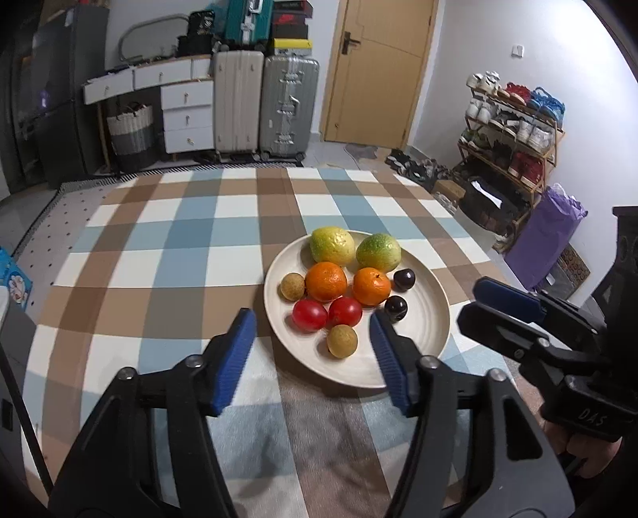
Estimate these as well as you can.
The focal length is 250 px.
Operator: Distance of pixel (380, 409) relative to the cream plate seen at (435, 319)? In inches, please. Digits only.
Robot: 5
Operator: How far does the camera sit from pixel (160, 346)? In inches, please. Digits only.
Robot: 7
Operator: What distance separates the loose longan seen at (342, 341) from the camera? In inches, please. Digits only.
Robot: 8
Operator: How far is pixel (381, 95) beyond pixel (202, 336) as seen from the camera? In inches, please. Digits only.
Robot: 68
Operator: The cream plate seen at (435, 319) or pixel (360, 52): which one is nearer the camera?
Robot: cream plate seen at (435, 319)
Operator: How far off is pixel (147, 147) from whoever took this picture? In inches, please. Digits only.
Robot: 53
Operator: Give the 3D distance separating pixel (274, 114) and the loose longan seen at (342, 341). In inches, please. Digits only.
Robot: 62
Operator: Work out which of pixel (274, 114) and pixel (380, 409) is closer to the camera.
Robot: pixel (380, 409)
